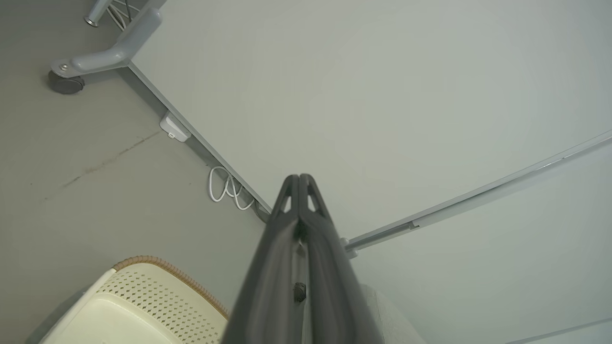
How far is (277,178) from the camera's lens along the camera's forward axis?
80.6 centimetres

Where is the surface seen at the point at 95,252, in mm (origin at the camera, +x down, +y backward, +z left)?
(170, -438, 413)

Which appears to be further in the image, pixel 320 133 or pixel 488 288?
pixel 488 288

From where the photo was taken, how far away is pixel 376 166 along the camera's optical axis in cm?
75.6

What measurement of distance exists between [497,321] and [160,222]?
159.7cm

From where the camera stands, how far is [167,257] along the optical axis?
55.1 centimetres

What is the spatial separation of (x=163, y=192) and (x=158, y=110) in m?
0.294

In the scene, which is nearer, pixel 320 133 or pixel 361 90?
pixel 361 90

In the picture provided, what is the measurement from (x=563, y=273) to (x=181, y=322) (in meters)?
1.432

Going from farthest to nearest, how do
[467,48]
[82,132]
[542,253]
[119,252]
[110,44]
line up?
[542,253] → [110,44] → [467,48] → [82,132] → [119,252]

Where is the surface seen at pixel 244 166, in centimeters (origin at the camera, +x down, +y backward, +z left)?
(0.3, -79.3, 21.1)

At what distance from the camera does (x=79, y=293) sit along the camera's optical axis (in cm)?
38.7

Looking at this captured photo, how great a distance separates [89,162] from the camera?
19.80 inches

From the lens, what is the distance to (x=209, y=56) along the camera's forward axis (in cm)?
62.3

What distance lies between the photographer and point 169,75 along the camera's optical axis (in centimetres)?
65.5

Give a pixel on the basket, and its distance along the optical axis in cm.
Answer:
[143,306], 43.7 cm

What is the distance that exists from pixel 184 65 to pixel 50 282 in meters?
0.557

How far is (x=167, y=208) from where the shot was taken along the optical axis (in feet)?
2.020
